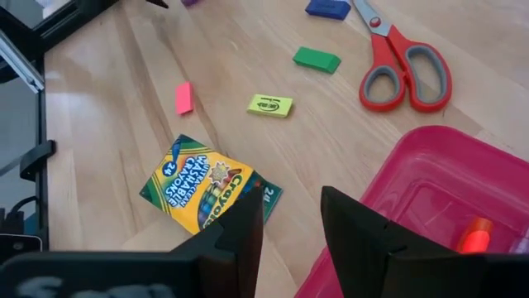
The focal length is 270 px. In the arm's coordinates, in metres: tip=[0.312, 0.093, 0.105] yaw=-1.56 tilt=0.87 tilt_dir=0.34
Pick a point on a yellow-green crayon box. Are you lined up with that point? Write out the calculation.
Yellow-green crayon box: pixel (199, 181)
Where the gripper would land, going straight down: (333, 236)
Gap right in the picture ≈ -0.109 m
Gap up in the picture ≈ 0.048 m
Picture right, in the arm's axes = (cos(yaw), sin(yaw)) = (cos(-1.56), sin(-1.56)) = (0.011, -1.000)
Picture up, in the arm's axes = (-sin(yaw), cos(yaw)) = (1.000, 0.011)
Move = gap right × picture right + gap up × picture up = -0.109 × (0.011, -1.000) + 0.048 × (1.000, 0.011) = (0.047, 0.110) m
Goal = tip + move = (0.312, 0.093) + (0.047, 0.110) = (0.359, 0.203) m
Distance to move = √(0.047² + 0.110²) = 0.120 m
Lined up (within 0.02 m)? 0.120 ≥ 0.02, so no
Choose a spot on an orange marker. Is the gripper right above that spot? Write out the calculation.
Orange marker: pixel (474, 241)
Where the gripper would land, going straight down: (333, 236)
Gap right in the picture ≈ 0.086 m
Gap up in the picture ≈ -0.010 m
Picture right, in the arm's axes = (cos(yaw), sin(yaw)) = (cos(-1.56), sin(-1.56)) = (0.011, -1.000)
Picture up, in the arm's axes = (-sin(yaw), cos(yaw)) = (1.000, 0.011)
Move = gap right × picture right + gap up × picture up = 0.086 × (0.011, -1.000) + (-0.010) × (1.000, 0.011) = (-0.009, -0.086) m
Goal = tip + move = (0.312, 0.093) + (-0.009, -0.086) = (0.303, 0.007) m
Distance to move = √((-0.009)² + (-0.086)²) = 0.086 m
Lined up (within 0.02 m)? 0.086 ≥ 0.02, so no
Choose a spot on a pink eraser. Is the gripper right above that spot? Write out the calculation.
Pink eraser: pixel (184, 92)
Where the gripper would land, going straight down: (333, 236)
Gap right in the picture ≈ -0.158 m
Gap up in the picture ≈ 0.174 m
Picture right, in the arm's axes = (cos(yaw), sin(yaw)) = (cos(-1.56), sin(-1.56)) = (0.011, -1.000)
Picture up, in the arm's axes = (-sin(yaw), cos(yaw)) = (1.000, 0.011)
Move = gap right × picture right + gap up × picture up = -0.158 × (0.011, -1.000) + 0.174 × (1.000, 0.011) = (0.172, 0.160) m
Goal = tip + move = (0.312, 0.093) + (0.172, 0.160) = (0.484, 0.253) m
Distance to move = √(0.172² + 0.160²) = 0.235 m
Lined up (within 0.02 m)? 0.235 ≥ 0.02, so no
